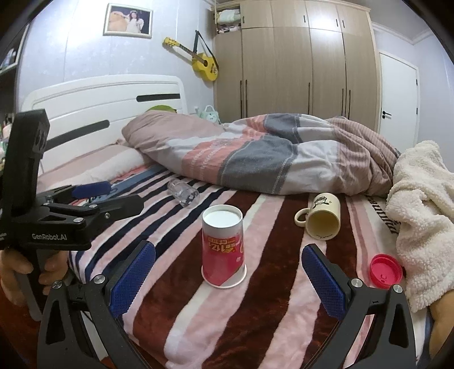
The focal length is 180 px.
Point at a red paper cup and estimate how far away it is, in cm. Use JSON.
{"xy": [223, 251], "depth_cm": 23.3}
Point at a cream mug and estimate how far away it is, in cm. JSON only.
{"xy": [322, 223], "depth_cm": 35.0}
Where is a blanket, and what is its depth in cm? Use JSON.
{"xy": [276, 154], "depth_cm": 53.2}
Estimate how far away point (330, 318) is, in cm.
18.1
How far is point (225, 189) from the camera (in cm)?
57.7
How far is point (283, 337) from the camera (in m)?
0.173
